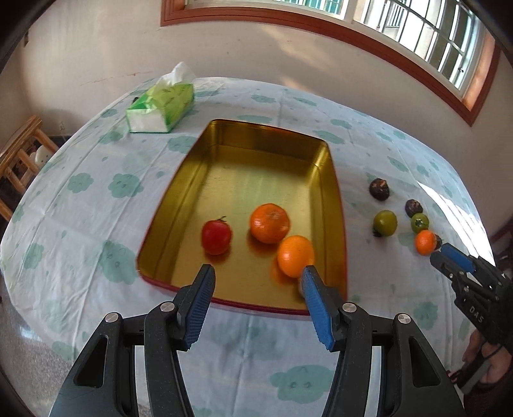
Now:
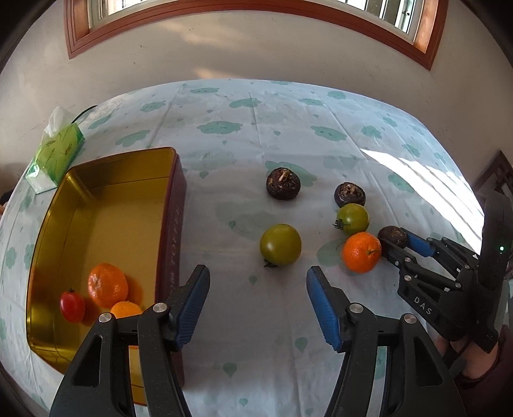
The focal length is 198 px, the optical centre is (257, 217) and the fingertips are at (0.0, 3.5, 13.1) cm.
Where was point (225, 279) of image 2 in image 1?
[353, 237]
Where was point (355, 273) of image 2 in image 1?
[417, 255]
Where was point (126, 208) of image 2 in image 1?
[272, 172]
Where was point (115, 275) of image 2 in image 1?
[285, 215]
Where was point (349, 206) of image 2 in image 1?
[420, 213]
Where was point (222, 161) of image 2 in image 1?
[339, 162]
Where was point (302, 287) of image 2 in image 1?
[392, 253]
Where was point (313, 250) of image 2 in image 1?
[396, 233]
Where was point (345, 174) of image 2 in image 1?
[408, 195]
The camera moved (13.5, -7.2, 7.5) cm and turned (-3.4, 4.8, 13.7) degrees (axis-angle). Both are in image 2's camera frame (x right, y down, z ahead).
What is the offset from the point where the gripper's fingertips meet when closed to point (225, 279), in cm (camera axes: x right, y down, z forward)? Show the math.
Same point in image 1: (353, 237)
Lens distortion: too large to triangulate
Depth ≈ 17.0 cm
Right of the camera ≈ -2.8 cm
Down from the camera ≈ 5.6 cm
Offset = (right, down, depth) - fingertips = (-2.8, 5.6, 17.0) - (0.0, 3.5, 13.1) = (-2.8, 2.1, 3.9) cm
Is that point where the fingertips would close? no
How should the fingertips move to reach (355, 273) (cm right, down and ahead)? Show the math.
Same point in image 1: (417, 255)
Lens distortion: too large to triangulate
Depth ≈ 18.0 cm
Right of the camera ≈ 10.1 cm
Down from the camera ≈ 5.7 cm
Offset = (right, down, depth) - fingertips = (10.1, 5.7, 18.0) - (0.0, 3.5, 13.1) = (10.1, 2.2, 4.9) cm
Is that point where the fingertips would close? no
